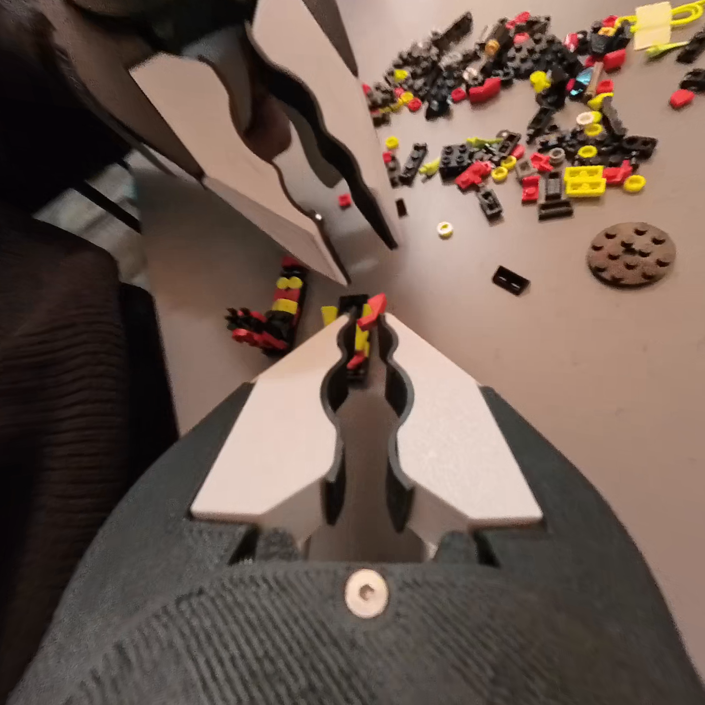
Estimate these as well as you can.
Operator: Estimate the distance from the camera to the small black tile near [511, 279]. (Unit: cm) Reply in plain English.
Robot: Somewhere near 17.1 cm.
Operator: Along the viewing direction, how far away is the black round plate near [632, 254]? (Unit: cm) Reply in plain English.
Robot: Its depth is about 15.2 cm.
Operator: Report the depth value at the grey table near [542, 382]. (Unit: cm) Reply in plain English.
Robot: It's roughly 15.1 cm from the lens.
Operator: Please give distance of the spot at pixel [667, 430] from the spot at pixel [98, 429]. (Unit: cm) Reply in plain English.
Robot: 25.1 cm
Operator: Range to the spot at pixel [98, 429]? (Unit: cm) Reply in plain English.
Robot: Roughly 18.5 cm from the viewpoint.
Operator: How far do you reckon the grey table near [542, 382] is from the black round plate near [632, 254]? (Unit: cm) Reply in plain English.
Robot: Best guess: 7.1 cm.
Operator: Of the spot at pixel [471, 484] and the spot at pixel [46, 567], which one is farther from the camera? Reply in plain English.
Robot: I'd go with the spot at pixel [46, 567].
